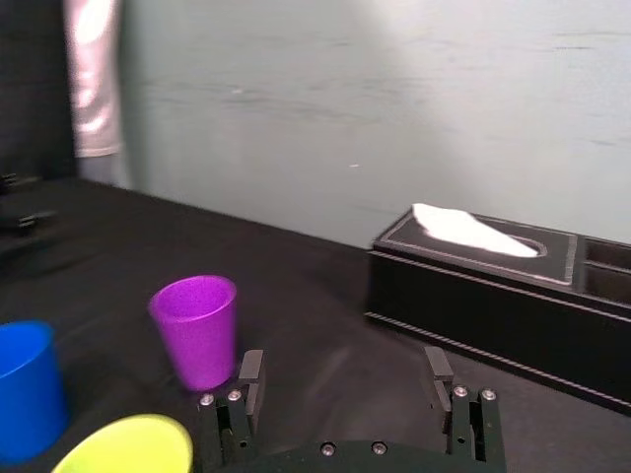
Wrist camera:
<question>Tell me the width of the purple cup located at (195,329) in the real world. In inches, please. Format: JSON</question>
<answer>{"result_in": 2.3}</answer>
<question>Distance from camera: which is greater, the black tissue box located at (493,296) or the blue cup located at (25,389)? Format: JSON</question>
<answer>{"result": "black tissue box"}</answer>
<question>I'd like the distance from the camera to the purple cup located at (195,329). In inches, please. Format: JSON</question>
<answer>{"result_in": 11.5}</answer>
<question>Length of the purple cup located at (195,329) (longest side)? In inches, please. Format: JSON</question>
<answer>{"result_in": 3.8}</answer>
